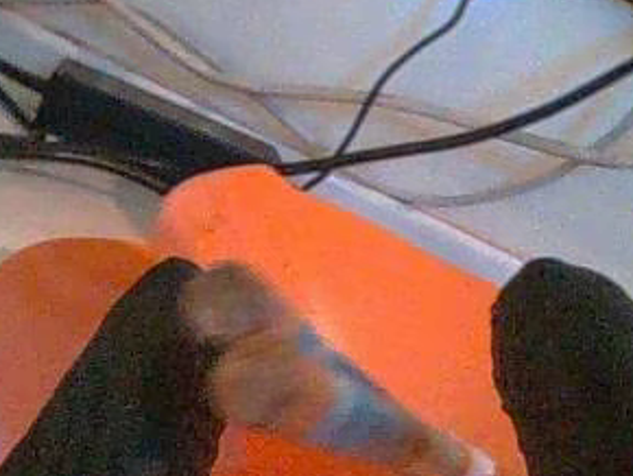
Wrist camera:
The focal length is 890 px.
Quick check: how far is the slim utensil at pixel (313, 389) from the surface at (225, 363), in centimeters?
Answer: Roughly 0.8 centimeters.
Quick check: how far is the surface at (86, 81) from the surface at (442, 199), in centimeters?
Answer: Roughly 21.7 centimeters.
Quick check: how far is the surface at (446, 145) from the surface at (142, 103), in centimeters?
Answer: Roughly 15.9 centimeters.
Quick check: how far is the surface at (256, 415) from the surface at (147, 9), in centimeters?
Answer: Roughly 44.9 centimeters.
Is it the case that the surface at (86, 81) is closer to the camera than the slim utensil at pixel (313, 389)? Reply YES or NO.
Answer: NO
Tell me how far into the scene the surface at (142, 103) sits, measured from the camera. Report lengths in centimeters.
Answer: Looks like 45.3 centimeters.
